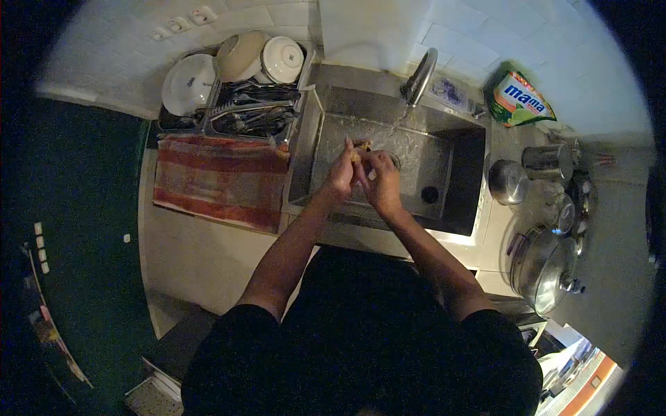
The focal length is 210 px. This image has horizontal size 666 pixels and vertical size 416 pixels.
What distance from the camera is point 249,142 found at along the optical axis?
0.49 metres

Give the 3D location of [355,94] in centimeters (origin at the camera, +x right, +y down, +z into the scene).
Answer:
(6.8, -43.3, 68.9)

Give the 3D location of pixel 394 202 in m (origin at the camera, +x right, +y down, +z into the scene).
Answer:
(0.118, -0.023, 0.426)

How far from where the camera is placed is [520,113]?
1.307ft

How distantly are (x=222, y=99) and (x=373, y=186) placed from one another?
1.509 feet

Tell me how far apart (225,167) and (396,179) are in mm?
441

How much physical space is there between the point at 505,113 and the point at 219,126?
838 mm

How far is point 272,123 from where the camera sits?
47.1 centimetres

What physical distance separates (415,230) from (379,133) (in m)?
0.46

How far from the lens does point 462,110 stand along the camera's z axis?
505 mm

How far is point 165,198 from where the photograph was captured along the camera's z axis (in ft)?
1.83

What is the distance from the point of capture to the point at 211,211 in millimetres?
552

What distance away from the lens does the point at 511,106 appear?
0.40 m

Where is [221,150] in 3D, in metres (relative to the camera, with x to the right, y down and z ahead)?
(-0.314, -0.171, 0.505)

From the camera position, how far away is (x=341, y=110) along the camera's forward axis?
710 mm

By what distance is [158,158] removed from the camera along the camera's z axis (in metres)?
0.55
